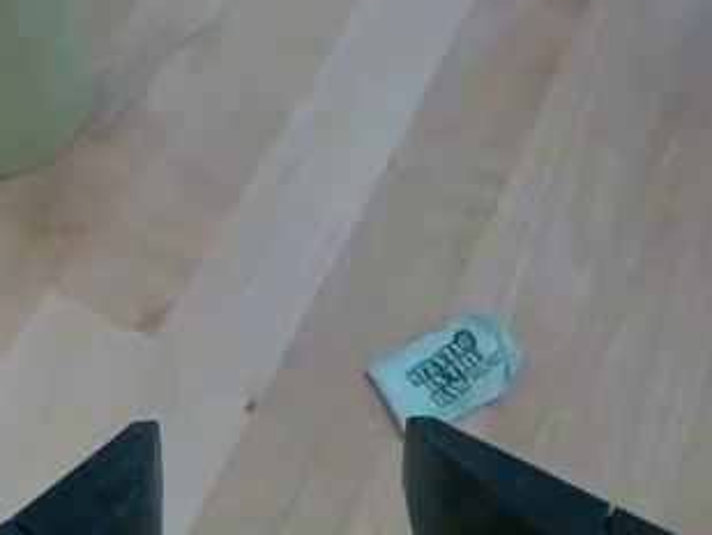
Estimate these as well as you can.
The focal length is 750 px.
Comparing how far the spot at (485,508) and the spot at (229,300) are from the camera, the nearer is the spot at (485,508).
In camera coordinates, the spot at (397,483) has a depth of 10.8 inches.
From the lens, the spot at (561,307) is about 12.5 inches away.
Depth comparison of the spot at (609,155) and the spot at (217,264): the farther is the spot at (609,155).
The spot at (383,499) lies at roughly 10.7 inches from the camera.
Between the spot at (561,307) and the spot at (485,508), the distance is 9.5 inches.
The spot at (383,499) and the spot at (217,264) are 4.4 inches apart.
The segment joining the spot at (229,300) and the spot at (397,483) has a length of 3.7 inches.
